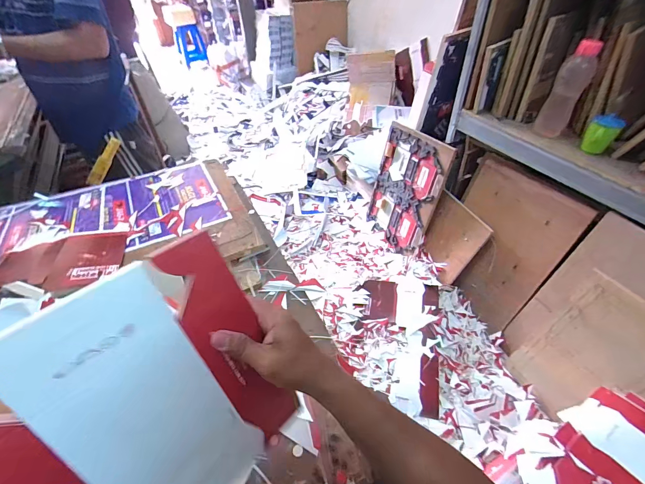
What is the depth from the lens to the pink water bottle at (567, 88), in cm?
99.7
